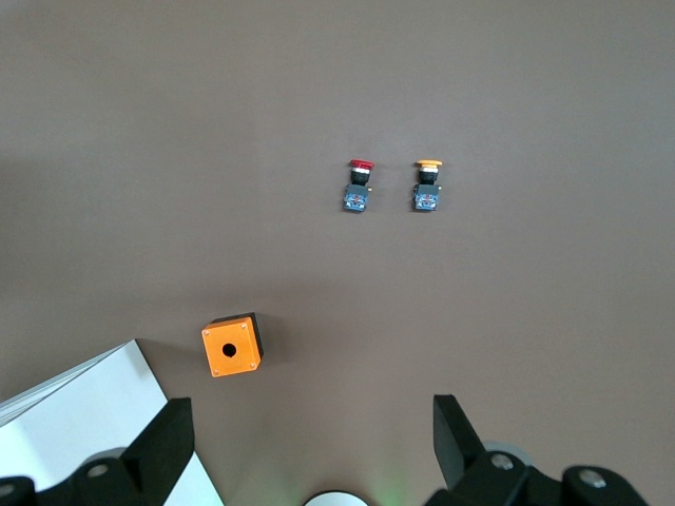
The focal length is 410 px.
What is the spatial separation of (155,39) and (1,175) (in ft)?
1.100

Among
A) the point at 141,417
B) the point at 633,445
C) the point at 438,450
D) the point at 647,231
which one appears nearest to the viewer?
the point at 438,450

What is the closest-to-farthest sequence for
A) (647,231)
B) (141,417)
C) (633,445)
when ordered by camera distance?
1. (141,417)
2. (647,231)
3. (633,445)

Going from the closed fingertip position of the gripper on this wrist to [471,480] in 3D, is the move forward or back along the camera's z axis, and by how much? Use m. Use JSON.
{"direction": "back", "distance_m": 0.064}

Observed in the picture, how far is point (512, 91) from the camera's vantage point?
64.0 centimetres

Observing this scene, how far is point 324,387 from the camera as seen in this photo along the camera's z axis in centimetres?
70.0

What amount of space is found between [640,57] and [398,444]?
29.28 inches

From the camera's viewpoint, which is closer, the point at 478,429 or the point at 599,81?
the point at 599,81

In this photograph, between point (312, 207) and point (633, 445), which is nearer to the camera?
point (312, 207)

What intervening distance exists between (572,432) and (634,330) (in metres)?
0.207

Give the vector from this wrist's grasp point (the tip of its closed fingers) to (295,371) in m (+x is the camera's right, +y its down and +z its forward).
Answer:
(-0.064, 0.140, 0.533)

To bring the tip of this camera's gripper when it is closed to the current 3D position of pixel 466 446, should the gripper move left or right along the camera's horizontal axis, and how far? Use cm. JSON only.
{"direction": "right", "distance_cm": 4.7}

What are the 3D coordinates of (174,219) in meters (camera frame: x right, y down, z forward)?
(-0.271, -0.057, 0.667)

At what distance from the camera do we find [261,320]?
68.6 cm

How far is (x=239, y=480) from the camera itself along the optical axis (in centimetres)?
72.2

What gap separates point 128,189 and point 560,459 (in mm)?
873

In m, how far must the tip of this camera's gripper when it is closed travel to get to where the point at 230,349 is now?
0.506

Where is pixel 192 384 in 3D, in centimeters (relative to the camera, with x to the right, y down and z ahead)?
(-25.4, 22.3, 69.9)

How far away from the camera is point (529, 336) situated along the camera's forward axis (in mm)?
688

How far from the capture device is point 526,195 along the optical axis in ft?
2.163

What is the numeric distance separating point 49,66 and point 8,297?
1.262 ft

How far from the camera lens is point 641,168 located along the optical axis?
65.3 centimetres

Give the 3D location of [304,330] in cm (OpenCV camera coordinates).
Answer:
(-6.0, 12.8, 68.8)

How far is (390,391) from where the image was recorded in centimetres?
70.0

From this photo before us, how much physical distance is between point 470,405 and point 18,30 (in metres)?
0.951

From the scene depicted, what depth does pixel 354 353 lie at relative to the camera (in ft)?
2.272
